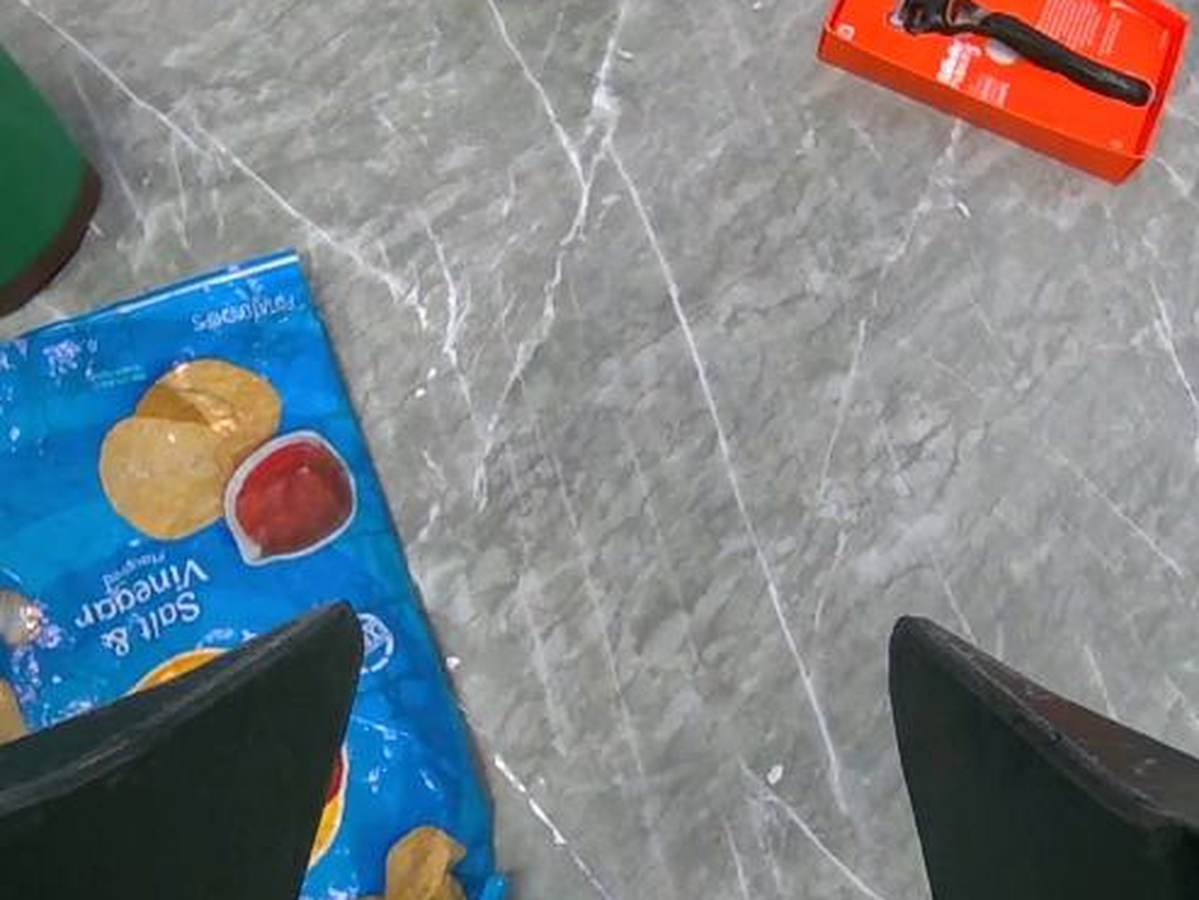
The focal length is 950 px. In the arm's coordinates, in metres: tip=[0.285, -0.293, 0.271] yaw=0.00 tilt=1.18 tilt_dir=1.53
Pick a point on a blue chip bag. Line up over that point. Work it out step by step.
Blue chip bag: pixel (151, 474)
Going straight down, the gripper lands at: (584, 747)
Gap right in the image ≈ -0.181 m
Gap up in the image ≈ 0.103 m
Image right, in the arm's axes = (cos(yaw), sin(yaw)) = (cos(0.00), sin(0.00)) = (1.000, 0.000)
Image up, in the arm's axes = (-sin(yaw), cos(yaw)) = (0.000, 1.000)
Move = gap right × image right + gap up × image up = -0.181 × (1.000, 0.000) + 0.103 × (0.000, 1.000) = (-0.181, 0.103) m
New position = tip + move = (0.285, -0.293) + (-0.181, 0.103) = (0.104, -0.190) m
Length of the move = √((-0.181)² + 0.103²) = 0.208 m
Already lined up (within 0.02 m)? 0.208 ≥ 0.02, so no
